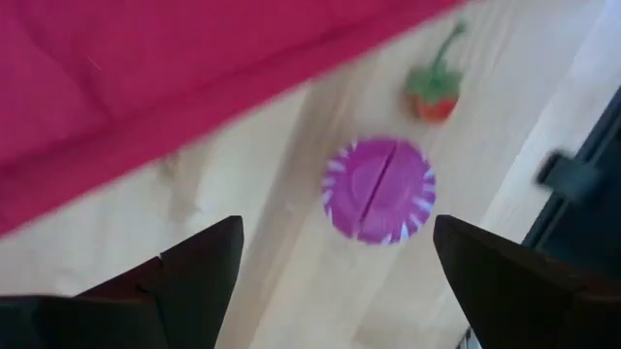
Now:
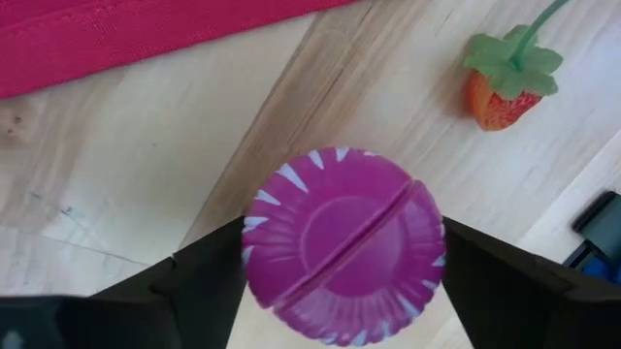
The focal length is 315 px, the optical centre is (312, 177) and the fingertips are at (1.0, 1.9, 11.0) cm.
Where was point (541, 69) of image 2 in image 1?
[449, 84]
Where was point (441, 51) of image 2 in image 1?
[392, 83]
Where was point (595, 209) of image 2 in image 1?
[549, 166]
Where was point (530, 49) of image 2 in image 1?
[442, 74]
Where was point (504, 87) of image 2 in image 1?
[427, 99]
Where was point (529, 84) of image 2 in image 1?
[442, 95]
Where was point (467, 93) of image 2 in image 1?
[416, 104]
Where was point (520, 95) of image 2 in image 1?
[439, 101]
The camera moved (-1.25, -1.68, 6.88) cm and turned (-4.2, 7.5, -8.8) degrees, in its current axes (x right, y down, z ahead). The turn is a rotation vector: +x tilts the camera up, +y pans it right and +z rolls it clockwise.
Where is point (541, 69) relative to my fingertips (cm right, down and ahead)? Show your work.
Same point in image 1: (449, 84)
Lens distortion: small
Without the rotation = (449, 84) rotated by (4.2, -7.5, 8.8) degrees = (419, 82)
Disparity in x = 419 − 541 = -122 px
Pixels from centre = 419 − 312 = 107 px
Depth = (focal length × move right − pixels from centre × move ahead) / disparity = (315 × (-1.25) − 107 × 6.88) / (-122) = (-393.75 − 736.16) / (-122) = -1129.91 / (-122) = 9.3 cm
Right of the camera = (x − centre x) × depth / focal length = (541 − 312) × 9.3 / 315 = 6.8 cm
Down from the camera = (y − centre y) × depth / focal length = (69 − 177) × 9.3 / 315 = -3.2 cm
Offset = (right, down, depth) − fingertips = (6.8, -3.2, 9.3) − (1.0, 1.9, 11.0) = (5.8, -5.1, -1.7) cm
Is that point where the fingertips would close? no
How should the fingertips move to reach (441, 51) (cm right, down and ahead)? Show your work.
Same point in image 1: (392, 83)
Lens distortion: small
Without the rotation = (392, 83) rotated by (4.2, -7.5, 8.8) degrees = (366, 71)
Disparity in x = 366 − 441 = -75 px
Pixels from centre = 366 − 312 = 54 px
Depth = (focal length × move right − pixels from centre × move ahead) / disparity = (315 × (-1.25) − 54 × 6.88) / (-75) = (-393.75 − 371.52) / (-75) = -765.27 / (-75) = 10.2 cm
Right of the camera = (x − centre x) × depth / focal length = (441 − 312) × 10.2 / 315 = 4.2 cm
Down from the camera = (y − centre y) × depth / focal length = (51 − 177) × 10.2 / 315 = -4.1 cm
Offset = (right, down, depth) − fingertips = (4.2, -4.1, 10.2) − (1.0, 1.9, 11.0) = (3.2, -6.0, -0.8) cm
Is that point where the fingertips would close? no
